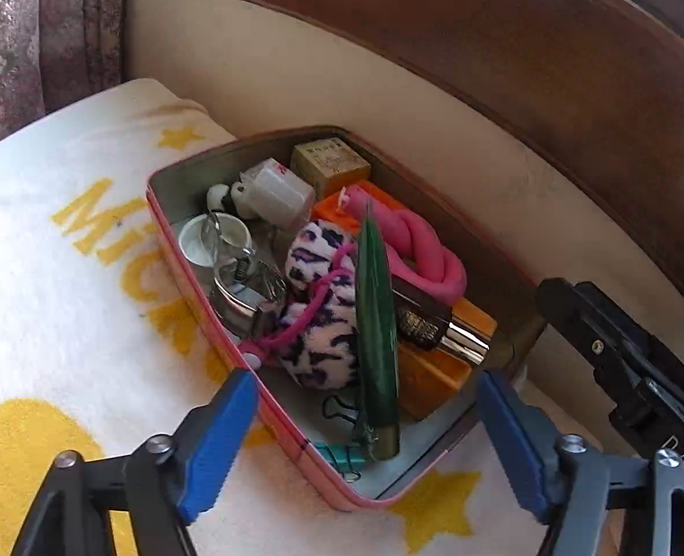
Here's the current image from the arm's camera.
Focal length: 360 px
**Say the depth of the spot at (183,352). I need it in inches.**
8.0 inches

**Say the depth of the spot at (493,383). I need it in inches.**
3.8 inches

**Say the depth of the spot at (523,411). I need it in inches.**
3.2 inches

